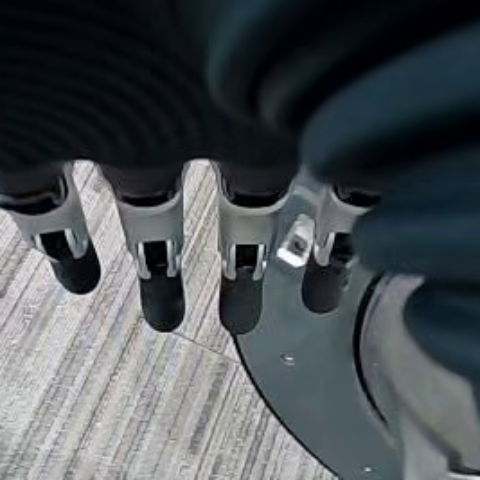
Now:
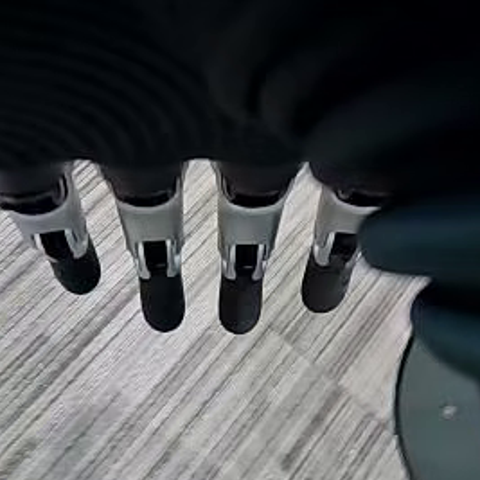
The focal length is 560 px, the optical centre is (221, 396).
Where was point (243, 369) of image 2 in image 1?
[124, 365]
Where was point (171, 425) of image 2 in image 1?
[65, 442]
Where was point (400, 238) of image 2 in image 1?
on the gripper
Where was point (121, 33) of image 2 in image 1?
on the gripper
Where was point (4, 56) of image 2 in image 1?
on the gripper
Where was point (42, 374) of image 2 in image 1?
out of view
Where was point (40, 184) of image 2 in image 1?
on the gripper
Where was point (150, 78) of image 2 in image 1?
on the gripper
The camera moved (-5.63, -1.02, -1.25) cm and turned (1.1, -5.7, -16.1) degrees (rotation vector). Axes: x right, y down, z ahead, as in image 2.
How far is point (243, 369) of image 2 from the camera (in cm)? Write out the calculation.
Match in image 1: (124, 365)
Lens distortion: small
Corrected for the turn = (124, 365) rotated by (-1.1, 5.7, 16.1) degrees = (191, 358)
Shift in x = 191 - 243 = -52 px
Pixels from centre = 191 - 221 = -30 px
Depth = (focal length * move right - pixels from centre * move ahead) / shift = (560 * (-5.63) - (-30) * (-1.25)) / (-52) = (-3152.8 - 37.5) / (-52) = -3190.3 / (-52) = 61.4 cm
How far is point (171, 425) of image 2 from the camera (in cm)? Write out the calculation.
Match in image 1: (65, 442)
Lens distortion: small
Corrected for the turn = (65, 442) rotated by (-1.1, 5.7, 16.1) degrees = (115, 415)
Shift in x = 115 - 171 = -56 px
Pixels from centre = 115 - 221 = -106 px
Depth = (focal length * move right - pixels from centre * move ahead) / shift = (560 * (-5.63) - (-106) * (-1.25)) / (-56) = (-3152.8 - 132.5) / (-56) = -3285.3 / (-56) = 58.7 cm
